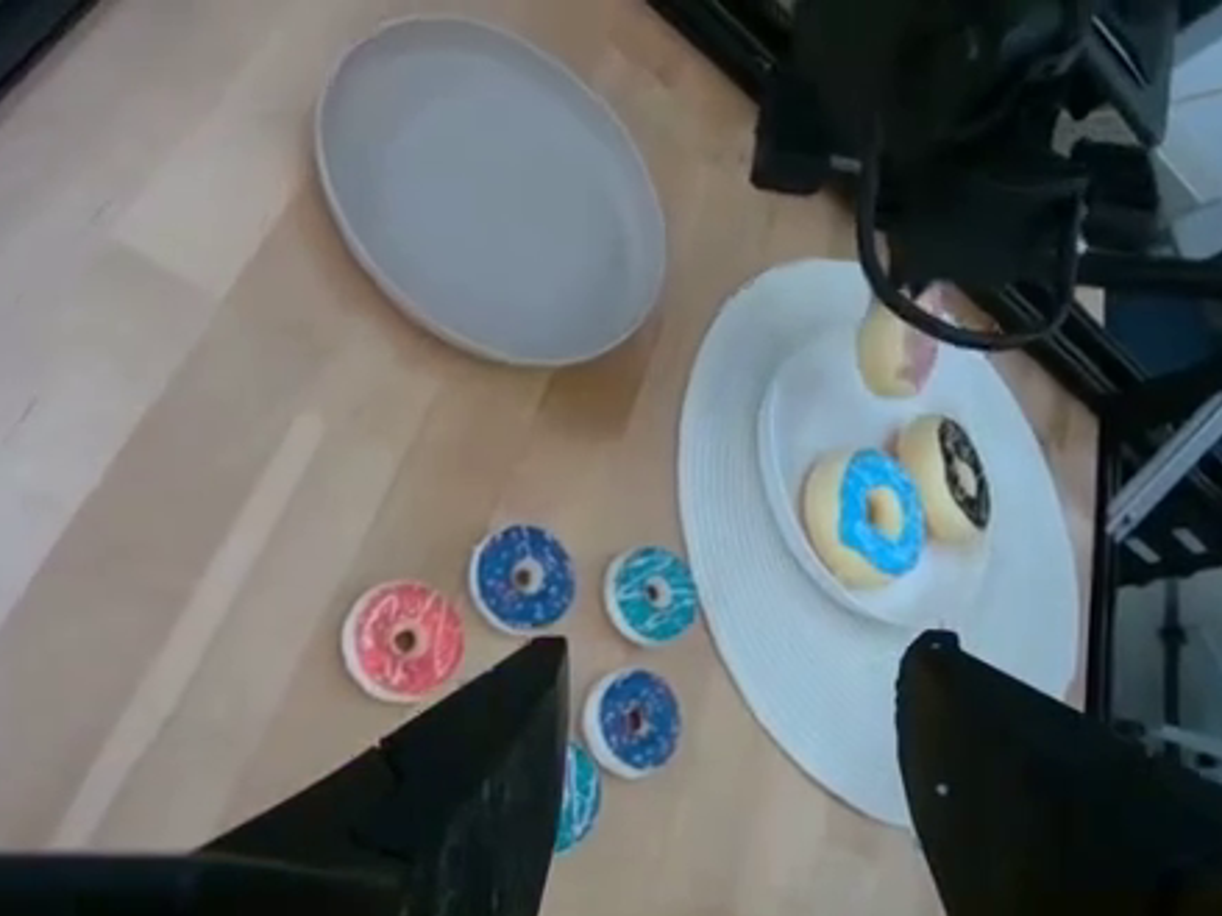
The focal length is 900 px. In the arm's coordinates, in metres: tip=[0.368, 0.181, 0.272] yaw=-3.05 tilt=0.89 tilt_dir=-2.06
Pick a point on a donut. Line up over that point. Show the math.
Donut: at (861, 499)
Spot straight below the gripper: (253, 791)
Offset right in the picture ≈ 0.296 m
Offset up in the picture ≈ 0.168 m
Picture right, in the arm's axes = (cos(yaw), sin(yaw)) = (cos(-3.05), sin(-3.05)) = (-0.996, -0.091)
Picture up, in the arm's axes = (-sin(yaw), cos(yaw)) = (0.091, -0.996)
Move = offset right × picture right + offset up × picture up = 0.296 × (-0.996, -0.091) + 0.168 × (0.091, -0.996) = (-0.280, -0.194) m
Target = tip + move = (0.368, 0.181) + (-0.280, -0.194) = (0.088, -0.013) m
Length of the move = √((-0.280)² + (-0.194)²) = 0.341 m
Lined up before the move (within 0.02 m)? 0.341 ≥ 0.02, so no
